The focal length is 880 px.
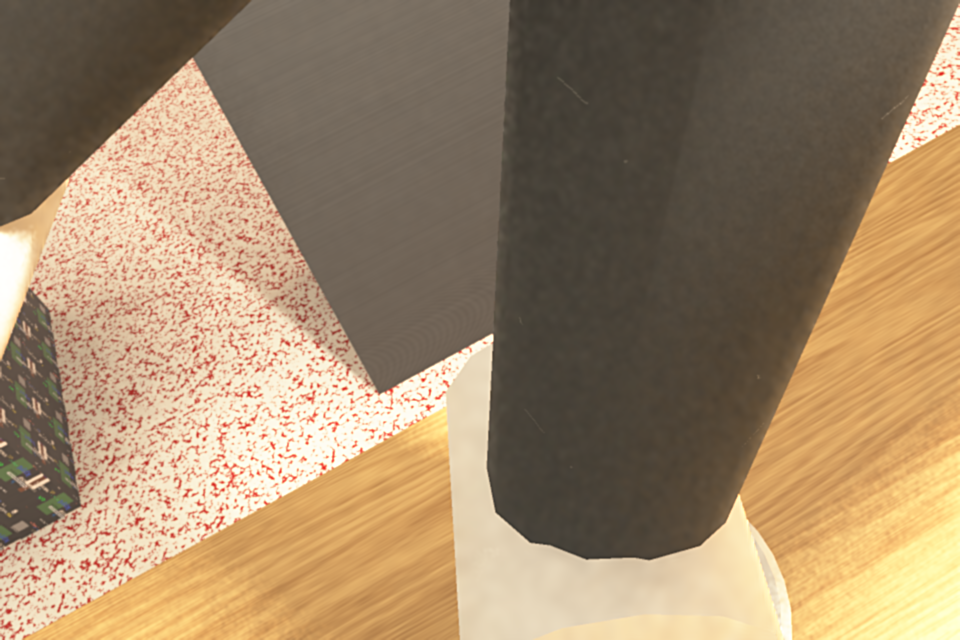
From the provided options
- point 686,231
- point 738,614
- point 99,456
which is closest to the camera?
point 686,231

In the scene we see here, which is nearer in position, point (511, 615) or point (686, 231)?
point (686, 231)

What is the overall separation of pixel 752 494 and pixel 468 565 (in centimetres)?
20.1

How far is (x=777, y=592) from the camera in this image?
375 mm

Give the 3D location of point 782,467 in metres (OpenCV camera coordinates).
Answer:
(0.154, 0.075, 0.449)

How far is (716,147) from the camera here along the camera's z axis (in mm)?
155

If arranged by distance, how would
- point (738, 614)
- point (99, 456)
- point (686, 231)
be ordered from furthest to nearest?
point (99, 456) → point (738, 614) → point (686, 231)

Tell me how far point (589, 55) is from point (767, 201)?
43 millimetres

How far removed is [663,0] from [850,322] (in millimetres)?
403

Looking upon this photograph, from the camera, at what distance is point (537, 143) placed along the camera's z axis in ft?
0.589

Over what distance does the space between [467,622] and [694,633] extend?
0.073 m

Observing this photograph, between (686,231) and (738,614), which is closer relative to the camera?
(686,231)

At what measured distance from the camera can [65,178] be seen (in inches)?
7.35

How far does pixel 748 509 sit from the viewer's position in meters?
0.439

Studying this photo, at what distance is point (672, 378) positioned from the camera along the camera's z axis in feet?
0.664

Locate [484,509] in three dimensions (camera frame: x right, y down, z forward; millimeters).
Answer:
(2, 64, 300)

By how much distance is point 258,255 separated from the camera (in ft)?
5.417

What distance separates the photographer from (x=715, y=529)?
10.99 inches

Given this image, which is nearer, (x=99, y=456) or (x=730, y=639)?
(x=730, y=639)

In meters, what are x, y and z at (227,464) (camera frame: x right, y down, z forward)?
(-0.384, 0.220, 1.341)

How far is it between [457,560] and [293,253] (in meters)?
1.378

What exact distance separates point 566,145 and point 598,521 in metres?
0.123

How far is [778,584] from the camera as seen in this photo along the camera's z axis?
37.8cm
